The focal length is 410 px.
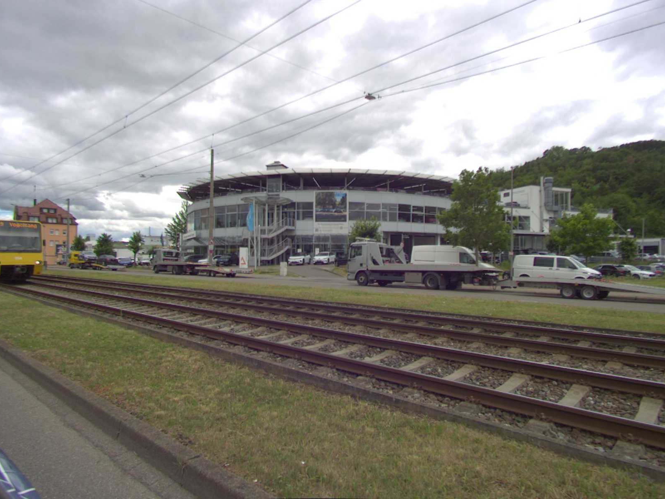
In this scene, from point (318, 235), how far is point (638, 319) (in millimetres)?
47118

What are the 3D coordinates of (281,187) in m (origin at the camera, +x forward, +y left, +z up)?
(56.62, 7.01, 8.29)

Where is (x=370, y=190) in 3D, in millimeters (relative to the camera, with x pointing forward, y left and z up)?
(56471, -5094, 7772)

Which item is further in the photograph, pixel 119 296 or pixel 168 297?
pixel 119 296

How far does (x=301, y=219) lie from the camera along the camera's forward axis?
57.9 meters

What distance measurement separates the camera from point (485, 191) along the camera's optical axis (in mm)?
25040

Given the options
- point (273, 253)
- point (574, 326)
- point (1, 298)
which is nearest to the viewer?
point (574, 326)

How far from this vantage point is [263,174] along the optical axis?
5523 cm

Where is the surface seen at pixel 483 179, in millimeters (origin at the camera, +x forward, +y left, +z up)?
(25936, -9382, 4256)

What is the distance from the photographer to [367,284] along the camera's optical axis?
2382 cm

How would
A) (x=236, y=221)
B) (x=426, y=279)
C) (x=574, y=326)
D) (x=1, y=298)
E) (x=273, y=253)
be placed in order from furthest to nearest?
1. (x=236, y=221)
2. (x=273, y=253)
3. (x=426, y=279)
4. (x=1, y=298)
5. (x=574, y=326)

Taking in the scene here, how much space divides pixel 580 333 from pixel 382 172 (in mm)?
48298

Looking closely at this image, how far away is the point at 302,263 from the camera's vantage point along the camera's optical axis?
49.6m

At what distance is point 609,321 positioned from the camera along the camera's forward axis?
28.4 feet

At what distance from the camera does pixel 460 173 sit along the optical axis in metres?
26.3

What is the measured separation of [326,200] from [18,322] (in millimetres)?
47535

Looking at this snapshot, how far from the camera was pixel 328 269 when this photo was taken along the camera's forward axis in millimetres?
41969

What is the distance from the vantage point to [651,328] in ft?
26.0

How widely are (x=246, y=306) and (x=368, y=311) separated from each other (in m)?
3.63

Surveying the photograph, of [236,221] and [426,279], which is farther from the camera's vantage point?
[236,221]

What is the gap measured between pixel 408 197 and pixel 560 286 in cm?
4125

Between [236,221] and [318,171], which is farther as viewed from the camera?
[236,221]

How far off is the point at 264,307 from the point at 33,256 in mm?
18837
